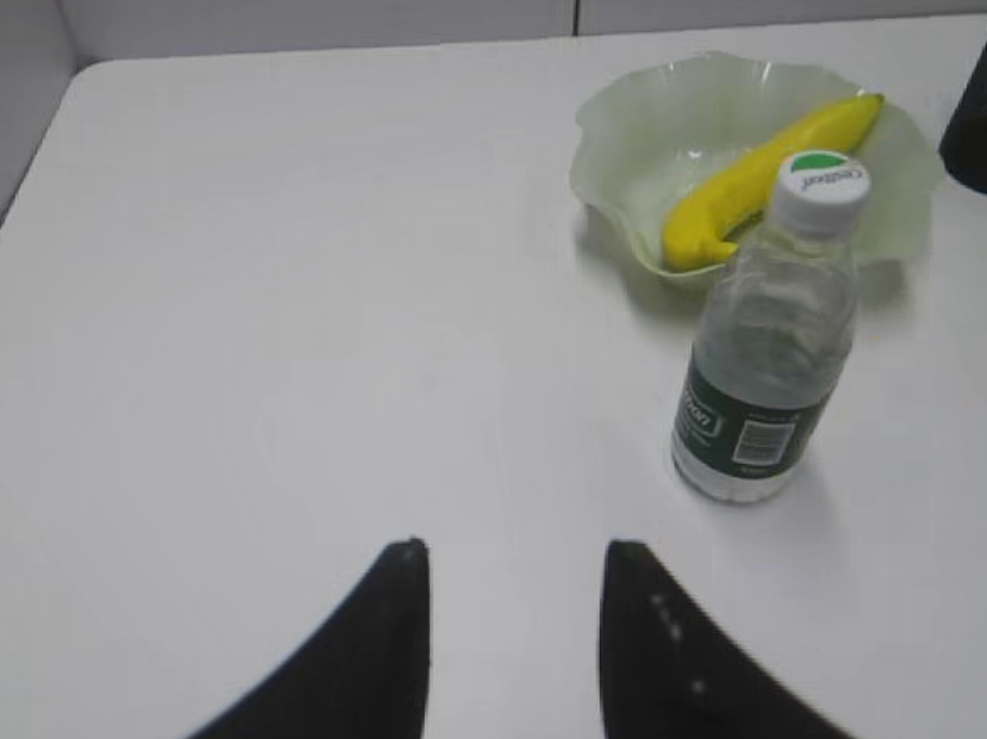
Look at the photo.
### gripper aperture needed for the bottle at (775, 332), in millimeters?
It's about 55 millimeters across.

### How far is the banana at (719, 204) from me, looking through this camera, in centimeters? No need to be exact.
The camera is 47 centimeters from the banana at (719, 204).

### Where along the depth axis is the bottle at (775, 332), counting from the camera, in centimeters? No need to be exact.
32 centimeters.

